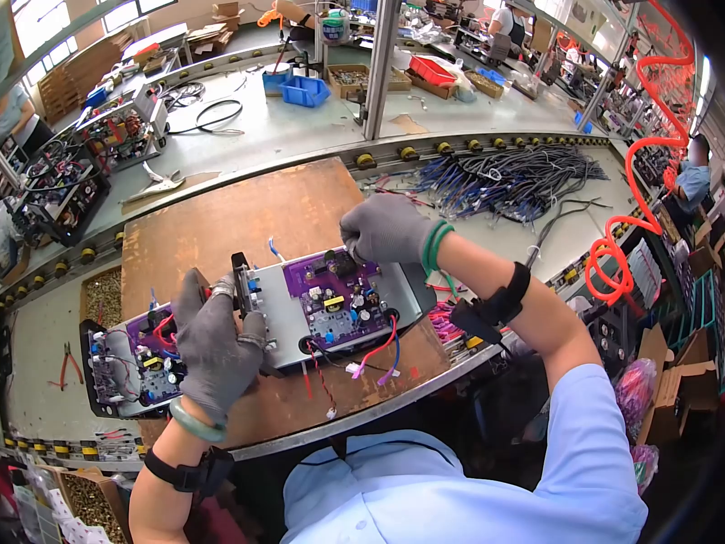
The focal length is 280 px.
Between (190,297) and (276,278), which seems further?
(276,278)

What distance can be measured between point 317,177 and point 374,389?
1.651 feet

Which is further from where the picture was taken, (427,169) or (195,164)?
(427,169)

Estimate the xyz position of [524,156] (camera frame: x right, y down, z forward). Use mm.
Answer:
(663, -451, 908)

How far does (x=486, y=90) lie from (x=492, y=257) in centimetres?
125.0

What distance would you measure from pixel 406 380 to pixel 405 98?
0.954m

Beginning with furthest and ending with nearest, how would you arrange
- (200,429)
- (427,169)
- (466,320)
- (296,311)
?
(427,169), (296,311), (466,320), (200,429)

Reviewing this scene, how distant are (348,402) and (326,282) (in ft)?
0.722

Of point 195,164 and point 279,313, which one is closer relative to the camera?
point 279,313

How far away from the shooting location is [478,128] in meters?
0.881

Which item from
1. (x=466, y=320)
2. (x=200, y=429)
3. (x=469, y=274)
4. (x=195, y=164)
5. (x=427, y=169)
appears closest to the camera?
(x=200, y=429)

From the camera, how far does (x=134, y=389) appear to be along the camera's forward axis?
0.914ft

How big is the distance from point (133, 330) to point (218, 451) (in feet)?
0.720

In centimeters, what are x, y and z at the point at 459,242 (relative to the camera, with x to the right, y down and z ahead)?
(10.4, -3.1, 28.2)

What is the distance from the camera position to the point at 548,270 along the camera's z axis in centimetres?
72.1

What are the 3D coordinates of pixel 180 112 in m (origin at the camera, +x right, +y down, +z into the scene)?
(-0.682, -0.617, 0.763)

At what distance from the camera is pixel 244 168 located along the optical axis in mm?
643

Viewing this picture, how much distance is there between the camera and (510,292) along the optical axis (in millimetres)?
262

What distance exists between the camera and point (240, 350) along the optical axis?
0.819 ft

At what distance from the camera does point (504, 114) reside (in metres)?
1.027

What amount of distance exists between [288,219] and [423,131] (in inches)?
21.34

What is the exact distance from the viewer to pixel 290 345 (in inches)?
13.85

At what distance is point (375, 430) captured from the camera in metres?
1.062
